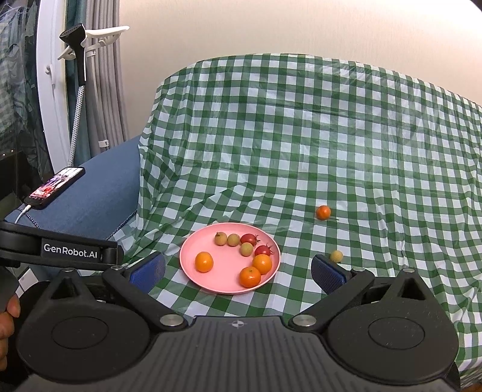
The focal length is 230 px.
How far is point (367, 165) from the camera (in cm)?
62.0
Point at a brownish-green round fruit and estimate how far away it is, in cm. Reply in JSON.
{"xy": [220, 238], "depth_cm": 47.1}
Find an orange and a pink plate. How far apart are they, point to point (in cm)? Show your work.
Orange: pixel (203, 261), depth ≈ 40.4 cm
Pink plate: pixel (221, 279), depth ≈ 39.9 cm
Offset in the image plane ≈ 4.7 cm
Depth offset = 40.4 - 39.9 = 0.5 cm
Straight-line distance = sqrt(offset in the image plane^2 + depth offset^2) = sqrt(4.7^2 + 0.5^2) = 4.7 cm
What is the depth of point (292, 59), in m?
0.635
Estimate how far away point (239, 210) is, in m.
0.589
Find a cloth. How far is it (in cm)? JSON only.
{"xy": [260, 140], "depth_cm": 69.6}
